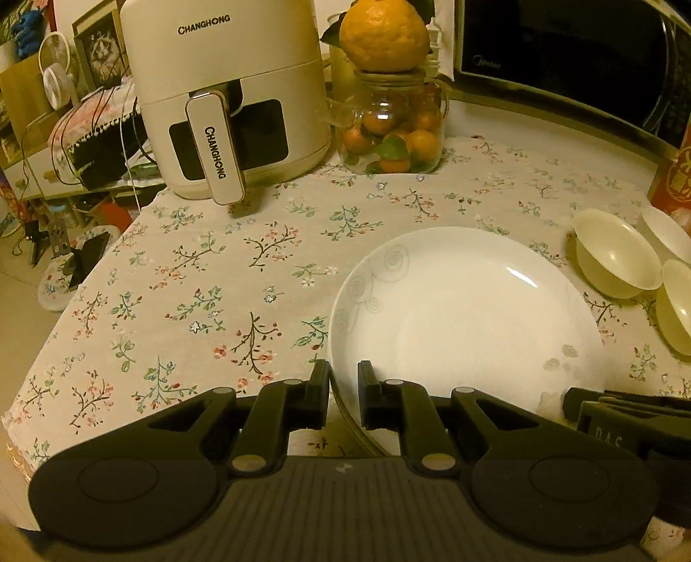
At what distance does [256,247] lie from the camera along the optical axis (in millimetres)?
290

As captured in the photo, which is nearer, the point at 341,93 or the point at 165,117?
the point at 165,117

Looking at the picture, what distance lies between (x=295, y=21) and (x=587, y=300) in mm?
399

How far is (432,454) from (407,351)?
0.415 ft

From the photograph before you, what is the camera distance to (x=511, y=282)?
20.4 cm

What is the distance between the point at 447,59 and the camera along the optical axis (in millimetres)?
390

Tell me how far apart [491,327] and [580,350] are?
65 mm

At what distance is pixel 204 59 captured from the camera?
0.757 ft

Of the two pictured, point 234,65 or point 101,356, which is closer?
point 101,356

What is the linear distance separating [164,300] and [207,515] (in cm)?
25.6

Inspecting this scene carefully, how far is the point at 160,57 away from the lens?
0.220 metres

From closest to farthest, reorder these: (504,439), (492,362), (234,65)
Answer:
(504,439) → (492,362) → (234,65)

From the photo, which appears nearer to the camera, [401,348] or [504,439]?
[504,439]

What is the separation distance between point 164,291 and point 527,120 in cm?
56.4

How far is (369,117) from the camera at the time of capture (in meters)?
0.336

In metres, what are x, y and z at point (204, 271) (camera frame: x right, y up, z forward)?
(-0.126, 0.020, 0.276)

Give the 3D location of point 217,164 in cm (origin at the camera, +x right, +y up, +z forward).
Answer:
(-11.6, 12.0, 26.6)

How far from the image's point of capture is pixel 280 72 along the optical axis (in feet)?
0.879

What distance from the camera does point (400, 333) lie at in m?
0.193

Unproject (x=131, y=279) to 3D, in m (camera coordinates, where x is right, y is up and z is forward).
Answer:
(-0.216, 0.015, 0.279)

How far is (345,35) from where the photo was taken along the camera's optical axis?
256 mm

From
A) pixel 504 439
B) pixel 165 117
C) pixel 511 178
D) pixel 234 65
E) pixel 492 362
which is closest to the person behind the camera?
pixel 504 439

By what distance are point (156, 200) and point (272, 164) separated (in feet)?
0.578
